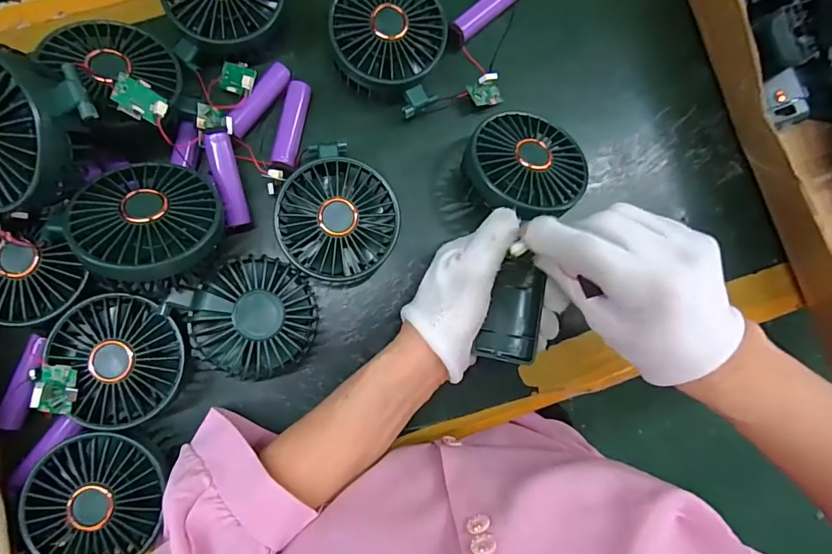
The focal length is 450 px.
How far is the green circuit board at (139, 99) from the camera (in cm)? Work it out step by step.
Endpoints: (112, 87), (166, 114)
True size ~ 3.8 cm
Apparent size = sqrt((166 - 112)**2 + (114 - 87)**2) = 60 px
Distance from the camera = focal length * true size / apparent size = 450 * 3.8 / 60 = 28.5 cm
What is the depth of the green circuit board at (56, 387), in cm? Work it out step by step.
Endpoints: (54, 365), (54, 415)
True size ~ 3.1 cm
Apparent size = 415 - 365 = 50 px
Distance from the camera = focal length * true size / apparent size = 450 * 3.1 / 50 = 27.9 cm
